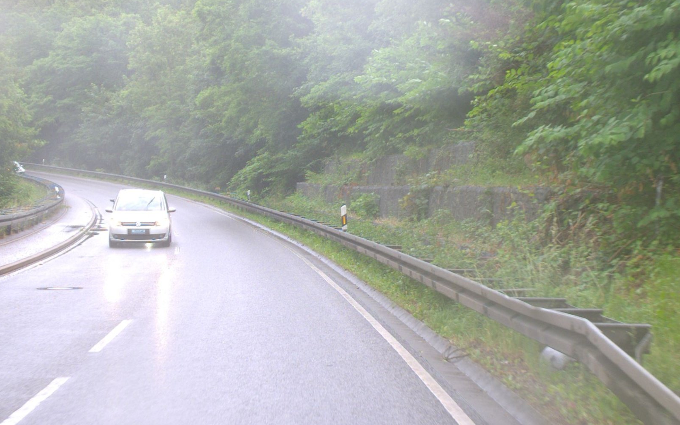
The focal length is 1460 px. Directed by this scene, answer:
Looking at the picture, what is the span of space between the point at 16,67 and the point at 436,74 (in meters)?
38.1

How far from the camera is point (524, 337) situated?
517 inches

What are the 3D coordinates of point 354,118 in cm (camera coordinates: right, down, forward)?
(53, -333, 5185)

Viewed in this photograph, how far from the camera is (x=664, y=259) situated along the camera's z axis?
52.1ft

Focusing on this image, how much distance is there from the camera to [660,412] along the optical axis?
8158 mm

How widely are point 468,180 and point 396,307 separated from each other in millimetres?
7538

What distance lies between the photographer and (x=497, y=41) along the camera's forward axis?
2921 cm

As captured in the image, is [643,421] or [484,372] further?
[484,372]

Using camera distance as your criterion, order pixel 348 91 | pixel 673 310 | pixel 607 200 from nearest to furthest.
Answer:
1. pixel 673 310
2. pixel 607 200
3. pixel 348 91

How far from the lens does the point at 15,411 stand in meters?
10.8

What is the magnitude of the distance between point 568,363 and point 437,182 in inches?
850

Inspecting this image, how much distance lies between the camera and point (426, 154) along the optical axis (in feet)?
122

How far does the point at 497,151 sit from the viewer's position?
28.6m

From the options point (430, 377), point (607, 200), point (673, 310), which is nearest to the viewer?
point (430, 377)

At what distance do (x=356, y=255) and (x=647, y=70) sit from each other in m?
16.0

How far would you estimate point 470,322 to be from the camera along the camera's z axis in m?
16.4

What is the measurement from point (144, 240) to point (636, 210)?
86.3 feet

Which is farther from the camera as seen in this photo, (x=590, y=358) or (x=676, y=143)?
(x=676, y=143)

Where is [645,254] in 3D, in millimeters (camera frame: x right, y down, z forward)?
(3437, 473, 16424)

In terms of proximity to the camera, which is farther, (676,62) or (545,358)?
(676,62)

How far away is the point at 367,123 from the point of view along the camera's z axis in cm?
4757

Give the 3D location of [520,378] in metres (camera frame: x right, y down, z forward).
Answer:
(1.51, 1.37, 12.15)

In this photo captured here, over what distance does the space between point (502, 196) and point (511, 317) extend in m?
10.3
